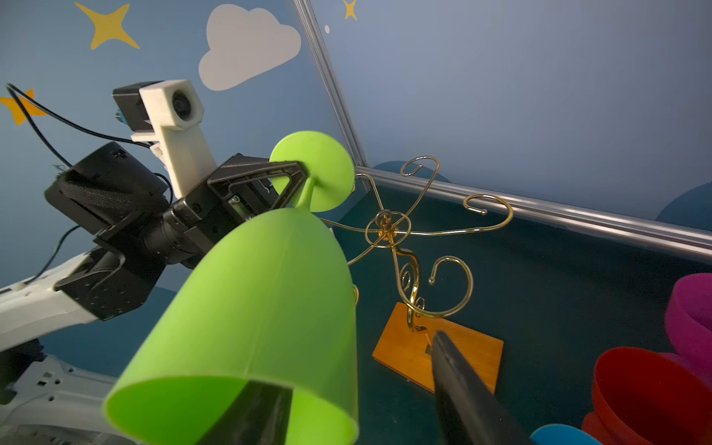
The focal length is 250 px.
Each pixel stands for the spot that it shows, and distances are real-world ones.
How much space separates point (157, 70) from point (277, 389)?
748 millimetres

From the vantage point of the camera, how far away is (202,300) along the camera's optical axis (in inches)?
2.98

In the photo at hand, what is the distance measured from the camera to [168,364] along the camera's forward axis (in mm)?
62

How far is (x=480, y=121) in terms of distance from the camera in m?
0.584

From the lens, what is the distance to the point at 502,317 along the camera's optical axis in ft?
1.594

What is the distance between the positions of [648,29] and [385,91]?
0.507m

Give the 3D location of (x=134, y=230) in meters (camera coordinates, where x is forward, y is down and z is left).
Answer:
(0.243, 0.024, 0.219)

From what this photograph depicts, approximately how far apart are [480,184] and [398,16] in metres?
0.442

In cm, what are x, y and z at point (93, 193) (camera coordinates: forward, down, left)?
(21.2, -0.9, 22.5)

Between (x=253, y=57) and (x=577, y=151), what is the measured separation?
2.633ft

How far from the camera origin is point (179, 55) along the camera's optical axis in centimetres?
59.3

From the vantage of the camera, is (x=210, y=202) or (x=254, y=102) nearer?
(x=210, y=202)

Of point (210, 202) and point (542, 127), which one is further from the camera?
point (542, 127)

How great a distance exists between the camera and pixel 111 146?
0.217 metres

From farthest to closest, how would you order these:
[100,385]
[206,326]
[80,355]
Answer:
[80,355], [100,385], [206,326]

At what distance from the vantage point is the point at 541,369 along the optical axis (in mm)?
408

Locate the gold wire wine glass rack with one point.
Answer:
[385,231]

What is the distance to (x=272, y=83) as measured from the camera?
74.5 cm
